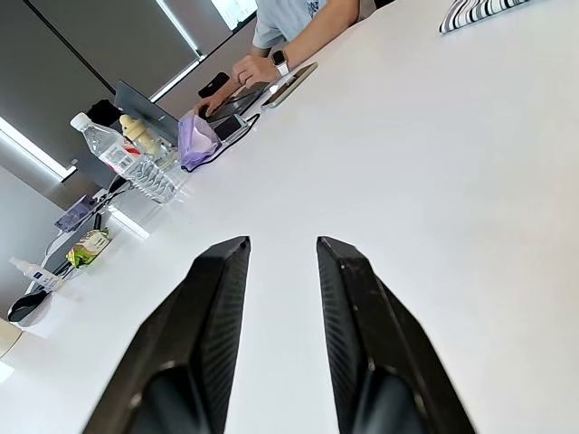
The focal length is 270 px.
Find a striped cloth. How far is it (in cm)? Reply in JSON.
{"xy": [465, 13], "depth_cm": 36.9}
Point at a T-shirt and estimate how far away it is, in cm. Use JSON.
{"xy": [282, 18], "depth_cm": 90.3}
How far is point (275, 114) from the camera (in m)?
0.602
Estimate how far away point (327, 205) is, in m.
0.266
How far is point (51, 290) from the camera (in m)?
0.624
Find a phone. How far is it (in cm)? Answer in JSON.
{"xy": [300, 76], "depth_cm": 67.8}
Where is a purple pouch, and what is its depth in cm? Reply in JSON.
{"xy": [200, 142], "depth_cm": 63.3}
